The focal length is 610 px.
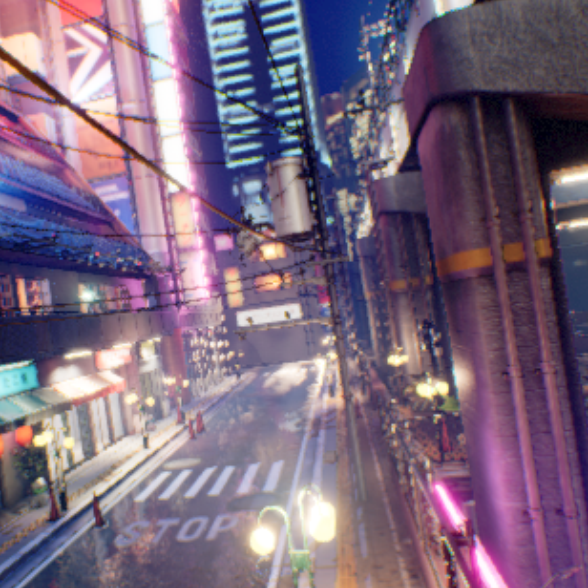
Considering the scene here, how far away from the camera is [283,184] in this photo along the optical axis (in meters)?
13.4

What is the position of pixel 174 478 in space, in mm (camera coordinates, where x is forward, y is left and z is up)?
(18718, 3831, -5853)

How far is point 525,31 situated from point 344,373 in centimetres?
737

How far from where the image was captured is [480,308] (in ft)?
39.4

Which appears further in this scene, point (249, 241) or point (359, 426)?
point (359, 426)

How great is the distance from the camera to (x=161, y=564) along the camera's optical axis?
11.9 meters

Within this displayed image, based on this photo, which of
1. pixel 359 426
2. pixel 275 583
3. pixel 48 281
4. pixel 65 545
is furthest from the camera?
pixel 359 426

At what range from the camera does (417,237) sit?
25700mm

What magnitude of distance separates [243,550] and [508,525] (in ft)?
16.5

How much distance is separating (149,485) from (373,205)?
14.8 meters

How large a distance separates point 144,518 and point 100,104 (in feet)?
87.5

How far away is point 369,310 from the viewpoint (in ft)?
158

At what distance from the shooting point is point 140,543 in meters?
13.2

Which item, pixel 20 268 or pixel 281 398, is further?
pixel 281 398

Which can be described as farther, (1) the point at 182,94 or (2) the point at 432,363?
(1) the point at 182,94

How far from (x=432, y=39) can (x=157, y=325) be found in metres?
19.7

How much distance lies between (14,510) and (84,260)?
8.84 m

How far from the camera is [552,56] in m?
11.4

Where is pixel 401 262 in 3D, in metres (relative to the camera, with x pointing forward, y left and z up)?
(25.68, -4.09, 1.19)

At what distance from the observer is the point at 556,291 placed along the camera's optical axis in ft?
41.7

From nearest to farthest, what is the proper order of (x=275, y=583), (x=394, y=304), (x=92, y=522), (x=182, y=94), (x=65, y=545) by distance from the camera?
(x=275, y=583)
(x=65, y=545)
(x=92, y=522)
(x=394, y=304)
(x=182, y=94)

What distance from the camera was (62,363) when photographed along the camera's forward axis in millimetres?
19892

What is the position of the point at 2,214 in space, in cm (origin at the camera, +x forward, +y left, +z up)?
(1700, 864, 234)
